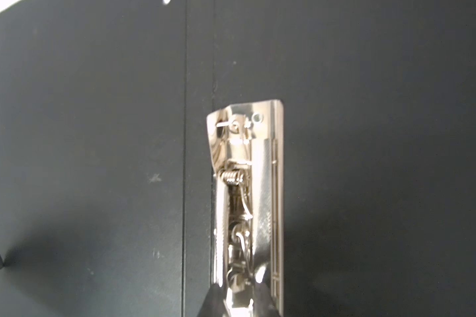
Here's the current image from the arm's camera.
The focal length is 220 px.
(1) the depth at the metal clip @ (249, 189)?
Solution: 100 millimetres
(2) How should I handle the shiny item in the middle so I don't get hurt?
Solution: Hold it by its outer edges and keep your fingers clear of the spring and moving parts.
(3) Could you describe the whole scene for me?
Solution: A shiny, silvery metal mechanism with a small coiled spring lies on a dark, mostly plain surface. Thin straight lines run along the surface beside it, and there are a few faint scuffs. Dark tips reach in at the bottom edge of the photo, close to the metal.
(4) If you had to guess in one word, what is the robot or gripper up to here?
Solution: Grasping
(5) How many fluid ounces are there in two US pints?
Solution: 32 fluid ounces
